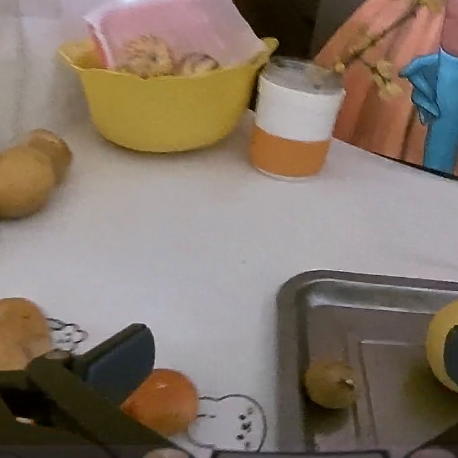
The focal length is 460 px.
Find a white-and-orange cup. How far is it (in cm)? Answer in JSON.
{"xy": [296, 127], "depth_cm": 41.5}
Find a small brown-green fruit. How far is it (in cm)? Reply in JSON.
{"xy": [331, 385], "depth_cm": 21.3}
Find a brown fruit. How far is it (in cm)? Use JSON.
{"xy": [8, 333], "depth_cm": 17.3}
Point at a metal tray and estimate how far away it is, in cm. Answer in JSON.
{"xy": [388, 287], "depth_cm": 30.6}
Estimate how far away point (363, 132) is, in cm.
79.1
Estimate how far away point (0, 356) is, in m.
0.167
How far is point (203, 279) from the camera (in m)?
0.296
